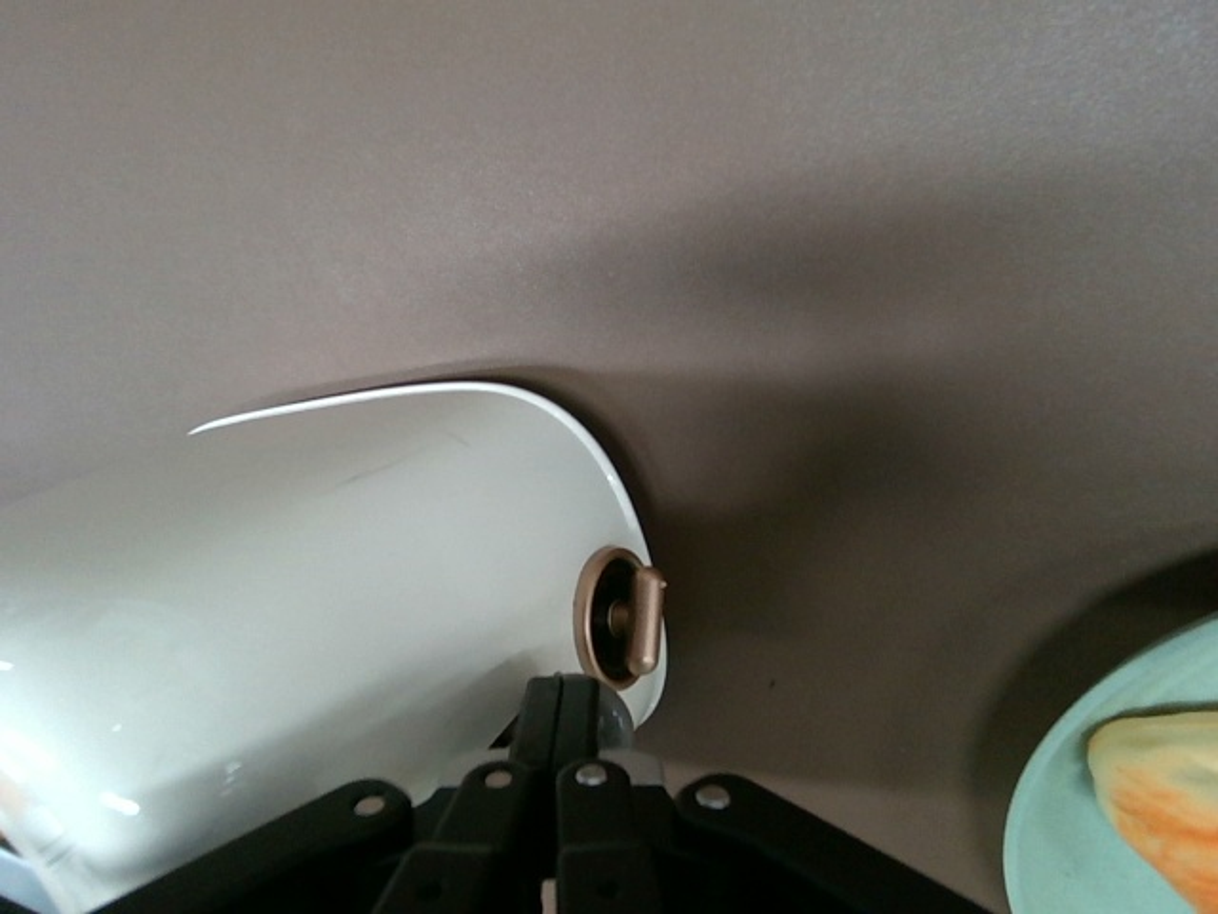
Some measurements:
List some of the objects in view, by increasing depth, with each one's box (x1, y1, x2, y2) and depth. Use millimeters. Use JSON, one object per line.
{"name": "orange bread", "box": [1087, 710, 1218, 914], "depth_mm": 172}
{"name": "light green plate", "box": [1003, 619, 1218, 914], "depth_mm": 206}

